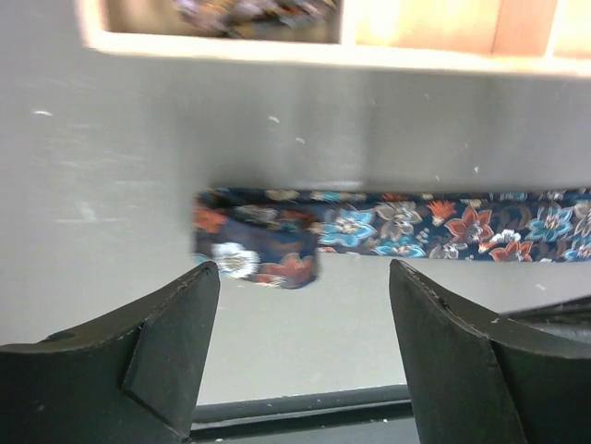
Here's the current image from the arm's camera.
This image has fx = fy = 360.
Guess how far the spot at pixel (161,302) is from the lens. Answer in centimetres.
9.9 centimetres
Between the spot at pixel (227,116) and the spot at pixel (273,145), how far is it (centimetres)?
3.3 centimetres
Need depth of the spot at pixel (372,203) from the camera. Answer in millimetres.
244 millimetres
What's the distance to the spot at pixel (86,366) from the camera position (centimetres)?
6.0 centimetres
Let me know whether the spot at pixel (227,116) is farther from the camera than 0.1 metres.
Yes
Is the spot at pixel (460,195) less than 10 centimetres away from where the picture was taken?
No
